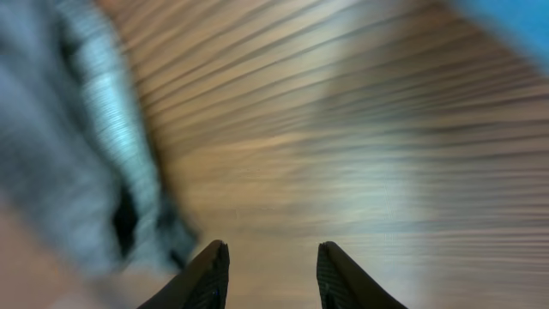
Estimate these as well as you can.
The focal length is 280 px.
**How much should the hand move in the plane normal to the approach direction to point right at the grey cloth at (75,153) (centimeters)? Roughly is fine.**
17 centimeters to the left and 3 centimeters down

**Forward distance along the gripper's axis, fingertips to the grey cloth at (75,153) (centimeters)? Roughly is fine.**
14 centimeters

